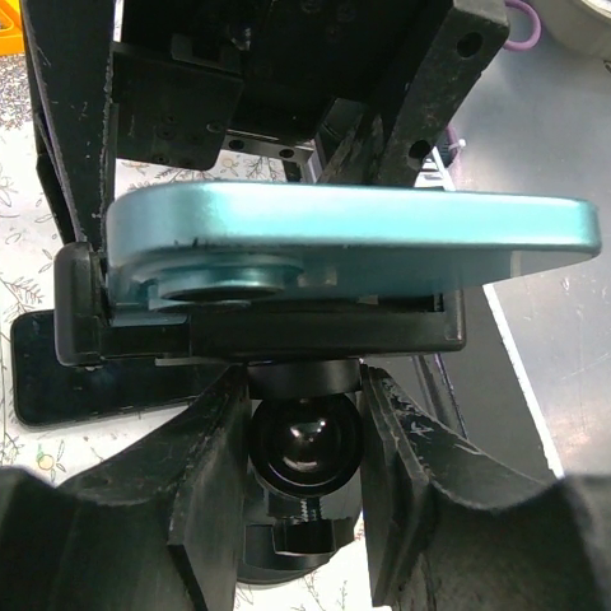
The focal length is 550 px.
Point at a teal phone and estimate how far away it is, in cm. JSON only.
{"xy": [214, 242], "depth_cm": 6.9}
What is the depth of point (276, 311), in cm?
11.1
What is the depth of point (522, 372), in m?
0.409
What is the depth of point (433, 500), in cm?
6.1
